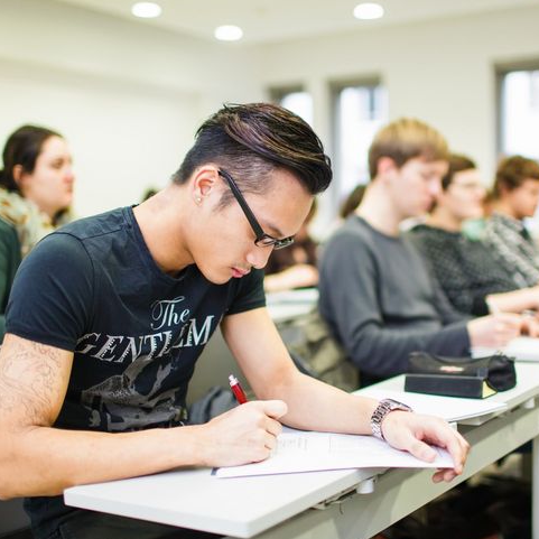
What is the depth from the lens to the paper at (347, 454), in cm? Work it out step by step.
Edge pixels: (210, 473), (453, 461)
Actual span across the line of sight ≈ 36.3 cm
Span in pixels = √((453 − 210)² + (473 − 461)²) = 243 px
Focal length ≈ 790 px
Distance = focal length × actual span / span in pixels = 790 × 36.3 / 243 = 118.0 cm
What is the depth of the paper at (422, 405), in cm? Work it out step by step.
Edge pixels: (356, 393), (506, 403)
Actual span across the line of sight ≈ 28.2 cm
Span in pixels = √((506 − 356)² + (403 − 393)²) = 150 px
Distance = focal length × actual span / span in pixels = 790 × 28.2 / 150 = 148.5 cm
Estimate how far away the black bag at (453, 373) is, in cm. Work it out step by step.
Edge pixels: (405, 375), (516, 377)
Actual span across the line of sight ≈ 22.5 cm
Span in pixels = √((516 − 405)² + (377 − 375)²) = 111 px
Distance = focal length × actual span / span in pixels = 790 × 22.5 / 111 = 160.1 cm
